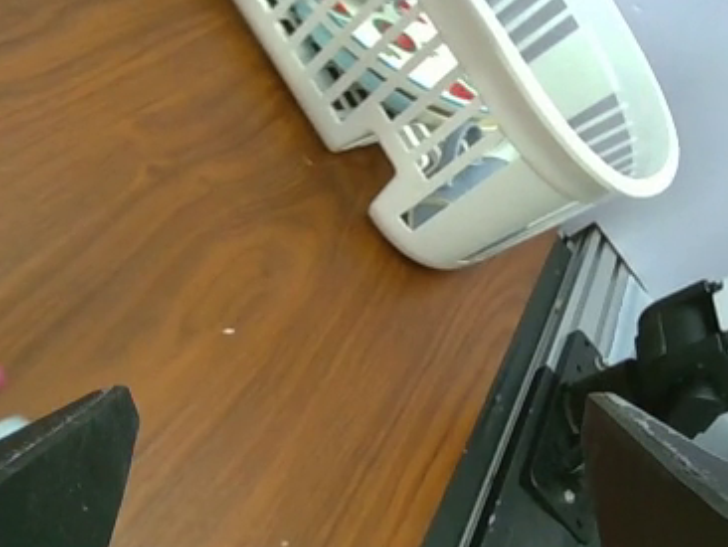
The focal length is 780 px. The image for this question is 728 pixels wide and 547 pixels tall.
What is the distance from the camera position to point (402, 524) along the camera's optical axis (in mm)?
431

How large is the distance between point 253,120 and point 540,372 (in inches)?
11.48

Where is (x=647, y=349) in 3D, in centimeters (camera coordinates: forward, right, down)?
(53.1, 19.8, 5.3)

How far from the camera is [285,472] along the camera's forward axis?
1.285ft

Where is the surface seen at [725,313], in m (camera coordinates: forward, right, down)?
(0.498, 0.238, 0.026)

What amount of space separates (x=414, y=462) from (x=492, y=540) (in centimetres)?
7.2

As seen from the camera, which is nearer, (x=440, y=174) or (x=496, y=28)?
(x=496, y=28)

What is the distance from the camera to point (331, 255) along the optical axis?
19.66 inches

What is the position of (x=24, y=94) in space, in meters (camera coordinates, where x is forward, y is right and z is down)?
(0.392, -0.168, -0.089)

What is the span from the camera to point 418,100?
48.9 cm

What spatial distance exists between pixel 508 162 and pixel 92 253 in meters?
0.245

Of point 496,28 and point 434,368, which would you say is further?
point 434,368

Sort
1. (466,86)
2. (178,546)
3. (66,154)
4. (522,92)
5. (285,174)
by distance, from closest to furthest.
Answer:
(178,546) → (66,154) → (522,92) → (466,86) → (285,174)

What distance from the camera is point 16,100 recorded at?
0.387m

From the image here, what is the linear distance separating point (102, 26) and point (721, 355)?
0.427m

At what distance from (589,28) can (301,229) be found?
0.364m

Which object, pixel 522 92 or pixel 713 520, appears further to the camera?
pixel 522 92

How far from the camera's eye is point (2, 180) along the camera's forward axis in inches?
14.19

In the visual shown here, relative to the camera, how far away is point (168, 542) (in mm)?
332

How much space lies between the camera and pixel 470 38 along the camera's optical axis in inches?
17.14

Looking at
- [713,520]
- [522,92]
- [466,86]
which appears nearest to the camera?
[713,520]

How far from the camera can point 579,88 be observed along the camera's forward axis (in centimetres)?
69.2

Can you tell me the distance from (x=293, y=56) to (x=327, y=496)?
29.2 centimetres
